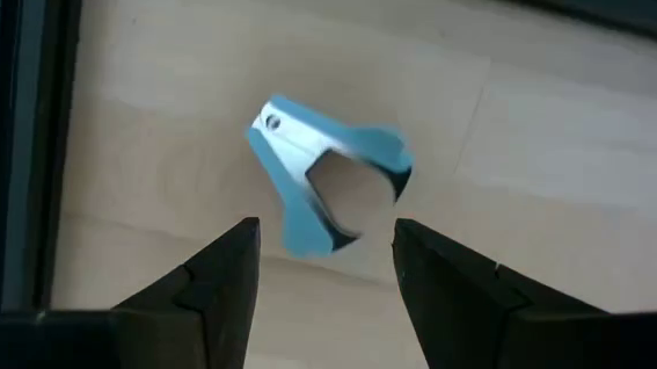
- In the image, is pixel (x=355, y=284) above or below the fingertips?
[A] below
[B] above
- A
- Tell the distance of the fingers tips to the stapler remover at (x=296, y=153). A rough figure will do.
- 3 centimeters.
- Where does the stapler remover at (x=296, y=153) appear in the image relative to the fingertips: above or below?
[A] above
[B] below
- A
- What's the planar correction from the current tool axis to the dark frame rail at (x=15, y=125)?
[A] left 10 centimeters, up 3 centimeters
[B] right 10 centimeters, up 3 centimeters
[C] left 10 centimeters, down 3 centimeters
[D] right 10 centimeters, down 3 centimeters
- A
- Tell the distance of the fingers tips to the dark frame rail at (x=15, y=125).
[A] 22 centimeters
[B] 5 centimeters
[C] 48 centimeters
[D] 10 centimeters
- D
